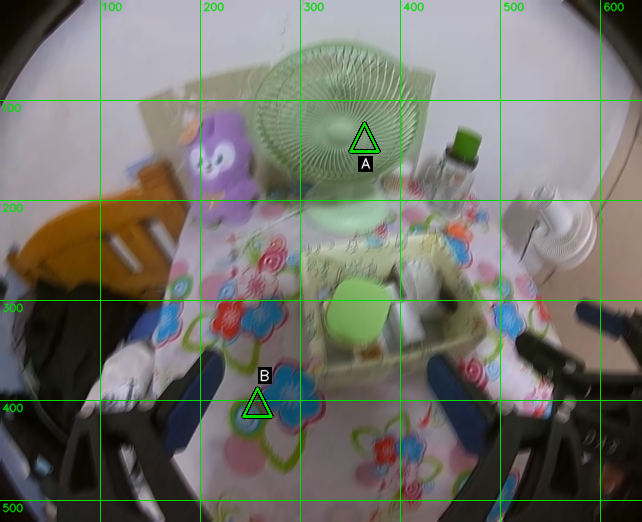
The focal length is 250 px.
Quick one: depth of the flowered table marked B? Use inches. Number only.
11.1
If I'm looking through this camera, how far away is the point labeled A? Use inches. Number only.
9.9
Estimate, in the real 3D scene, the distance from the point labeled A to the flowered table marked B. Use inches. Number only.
13.8
